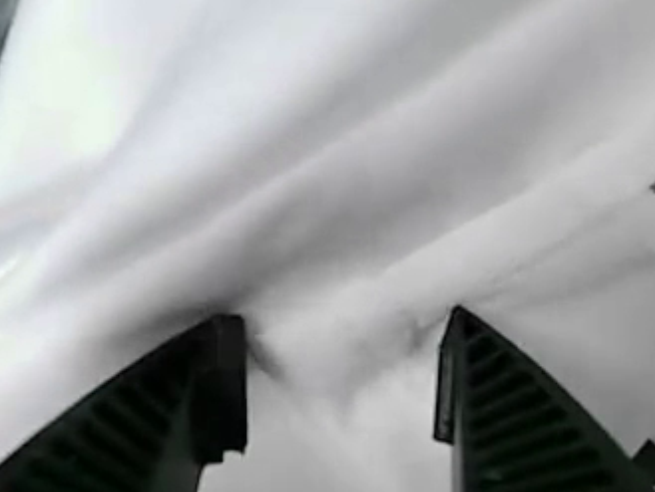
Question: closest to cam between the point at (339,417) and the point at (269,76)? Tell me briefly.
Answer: Closer: the point at (269,76)

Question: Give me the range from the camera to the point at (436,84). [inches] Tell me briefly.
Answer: Close to 5.1 inches.

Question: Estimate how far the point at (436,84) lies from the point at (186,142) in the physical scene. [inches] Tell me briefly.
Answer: Best guess: 1.4 inches.

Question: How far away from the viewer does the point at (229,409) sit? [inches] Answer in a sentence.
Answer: That's 4.8 inches.

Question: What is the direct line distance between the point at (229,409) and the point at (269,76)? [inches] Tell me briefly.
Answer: Roughly 1.8 inches.

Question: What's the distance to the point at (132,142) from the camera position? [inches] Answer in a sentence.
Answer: It's about 5.1 inches away.

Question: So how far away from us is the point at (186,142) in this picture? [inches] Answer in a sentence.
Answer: I'd estimate 5.0 inches.

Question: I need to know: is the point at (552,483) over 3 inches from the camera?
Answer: Yes

